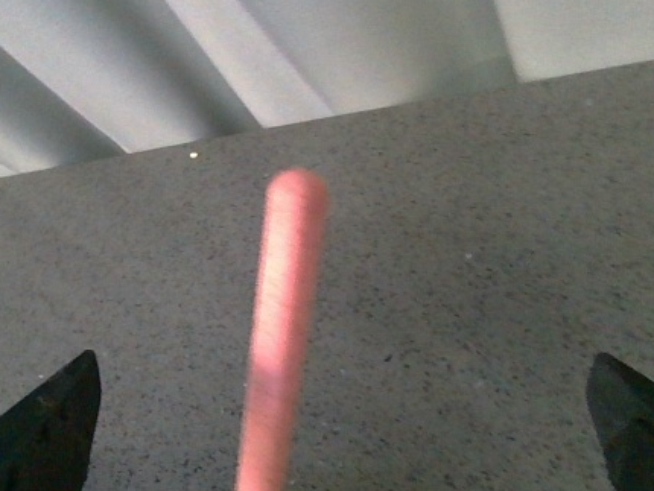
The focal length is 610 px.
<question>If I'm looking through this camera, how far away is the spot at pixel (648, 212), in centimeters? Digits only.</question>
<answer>29.5</answer>
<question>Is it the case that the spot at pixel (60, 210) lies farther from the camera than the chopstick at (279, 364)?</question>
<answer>Yes.</answer>
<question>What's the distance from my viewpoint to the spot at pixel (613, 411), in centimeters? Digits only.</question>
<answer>9.6</answer>
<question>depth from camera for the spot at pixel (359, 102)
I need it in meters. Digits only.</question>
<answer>0.405</answer>
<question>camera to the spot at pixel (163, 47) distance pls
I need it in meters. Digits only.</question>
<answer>0.430</answer>
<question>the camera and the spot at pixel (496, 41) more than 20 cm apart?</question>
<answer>Yes.</answer>
